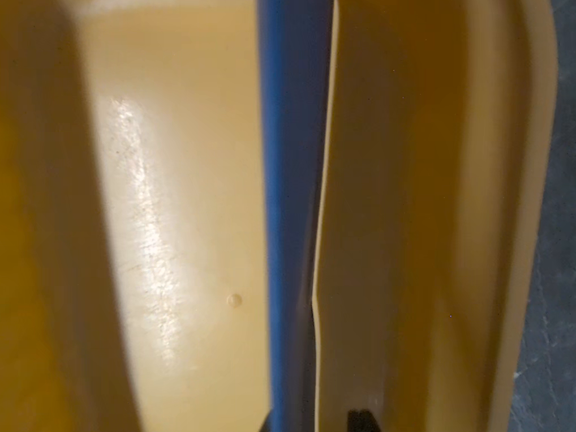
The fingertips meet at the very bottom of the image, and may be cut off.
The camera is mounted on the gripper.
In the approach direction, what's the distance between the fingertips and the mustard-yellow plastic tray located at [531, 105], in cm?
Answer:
2.0 cm.
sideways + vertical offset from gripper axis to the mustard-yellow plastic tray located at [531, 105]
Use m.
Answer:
Right 0.043 m and up 0.070 m.
